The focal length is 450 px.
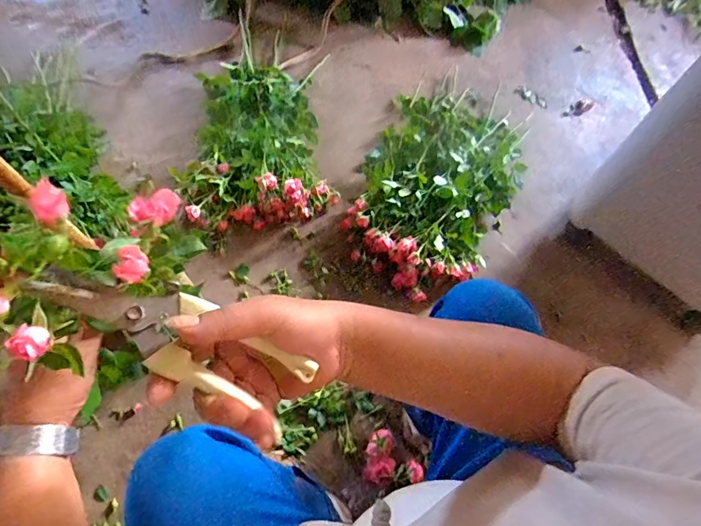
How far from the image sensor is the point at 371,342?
32.3cm

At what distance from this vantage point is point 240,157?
1.064 metres

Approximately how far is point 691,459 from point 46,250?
1.279ft

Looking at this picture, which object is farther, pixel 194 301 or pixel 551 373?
pixel 551 373

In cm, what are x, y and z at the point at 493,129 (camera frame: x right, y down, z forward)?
(37.9, -35.3, 117.4)

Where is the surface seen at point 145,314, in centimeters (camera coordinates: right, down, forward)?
(-12.5, 3.1, 27.5)

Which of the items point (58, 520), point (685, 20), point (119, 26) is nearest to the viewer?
point (58, 520)

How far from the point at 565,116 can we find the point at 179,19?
117.4 cm

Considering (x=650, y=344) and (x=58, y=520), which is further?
(x=650, y=344)

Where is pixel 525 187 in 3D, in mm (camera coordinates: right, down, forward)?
(442, -190, 1121)

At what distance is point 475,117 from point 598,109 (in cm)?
35.8

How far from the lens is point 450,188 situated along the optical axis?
98.6 centimetres

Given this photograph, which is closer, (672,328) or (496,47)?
(672,328)

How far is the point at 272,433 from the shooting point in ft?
0.914

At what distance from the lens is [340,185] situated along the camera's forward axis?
1138 mm

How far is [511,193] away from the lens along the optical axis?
1.120 m

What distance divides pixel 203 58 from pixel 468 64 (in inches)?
30.36

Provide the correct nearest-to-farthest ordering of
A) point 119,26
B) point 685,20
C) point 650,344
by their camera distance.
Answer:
point 650,344, point 119,26, point 685,20

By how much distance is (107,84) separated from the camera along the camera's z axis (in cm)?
122.0

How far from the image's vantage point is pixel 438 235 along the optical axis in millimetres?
951

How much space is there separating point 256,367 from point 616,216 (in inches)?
36.71

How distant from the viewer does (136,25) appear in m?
1.351

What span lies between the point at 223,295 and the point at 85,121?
566mm
